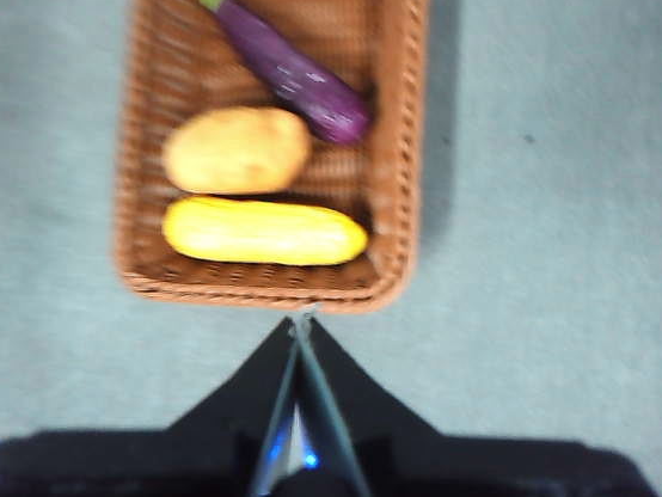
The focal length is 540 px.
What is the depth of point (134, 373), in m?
0.41
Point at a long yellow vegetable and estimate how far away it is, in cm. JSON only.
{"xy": [263, 232], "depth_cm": 33.8}
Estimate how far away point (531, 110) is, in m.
0.36
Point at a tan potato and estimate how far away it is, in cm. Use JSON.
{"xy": [238, 151], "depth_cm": 32.6}
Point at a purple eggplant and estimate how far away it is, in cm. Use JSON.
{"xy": [290, 65], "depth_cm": 34.2}
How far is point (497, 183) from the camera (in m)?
0.36
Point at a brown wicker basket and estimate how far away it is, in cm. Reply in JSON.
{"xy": [394, 118], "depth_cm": 32.3}
